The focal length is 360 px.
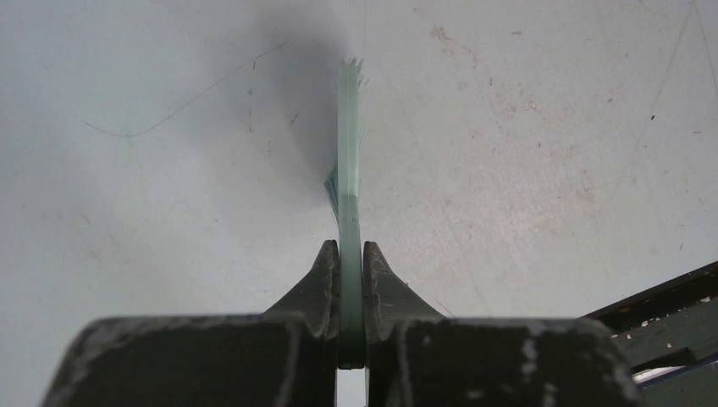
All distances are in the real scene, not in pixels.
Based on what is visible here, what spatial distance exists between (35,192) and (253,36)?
0.711ft

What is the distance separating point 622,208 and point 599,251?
0.131ft

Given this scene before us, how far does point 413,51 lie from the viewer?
266 mm

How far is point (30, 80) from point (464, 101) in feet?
1.068

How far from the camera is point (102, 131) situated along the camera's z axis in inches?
10.97

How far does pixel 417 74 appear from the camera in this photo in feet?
0.886

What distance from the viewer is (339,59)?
0.876ft

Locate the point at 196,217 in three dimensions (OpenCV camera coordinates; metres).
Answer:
(-0.134, 0.010, 0.296)

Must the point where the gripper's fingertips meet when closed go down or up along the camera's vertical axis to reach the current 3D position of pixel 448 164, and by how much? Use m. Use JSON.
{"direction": "up", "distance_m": 0.049}

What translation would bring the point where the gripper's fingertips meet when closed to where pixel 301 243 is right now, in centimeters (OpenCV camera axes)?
(-4.8, 1.4, 15.2)

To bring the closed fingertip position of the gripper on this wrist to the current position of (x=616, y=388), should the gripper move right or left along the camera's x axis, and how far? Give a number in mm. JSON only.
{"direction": "right", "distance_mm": 23}

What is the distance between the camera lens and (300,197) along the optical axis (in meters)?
0.292

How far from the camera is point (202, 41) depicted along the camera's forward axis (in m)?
0.264

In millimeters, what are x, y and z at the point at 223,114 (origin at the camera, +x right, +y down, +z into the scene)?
(-104, -69, 276)

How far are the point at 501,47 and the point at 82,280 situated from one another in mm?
389

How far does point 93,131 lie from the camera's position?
0.279m

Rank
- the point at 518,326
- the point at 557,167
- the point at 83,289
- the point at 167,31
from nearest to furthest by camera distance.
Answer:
the point at 518,326
the point at 167,31
the point at 557,167
the point at 83,289

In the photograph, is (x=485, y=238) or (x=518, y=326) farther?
(x=485, y=238)

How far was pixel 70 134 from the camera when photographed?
0.279m

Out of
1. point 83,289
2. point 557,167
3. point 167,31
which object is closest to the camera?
point 167,31

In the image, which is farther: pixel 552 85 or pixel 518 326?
pixel 552 85

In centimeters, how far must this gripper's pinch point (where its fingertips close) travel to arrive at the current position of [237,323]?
11.6

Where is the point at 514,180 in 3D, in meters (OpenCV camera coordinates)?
(0.123, -0.020, 0.290)

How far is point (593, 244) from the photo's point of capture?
0.303m

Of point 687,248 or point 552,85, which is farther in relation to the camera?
point 687,248

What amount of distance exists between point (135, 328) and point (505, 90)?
290 mm
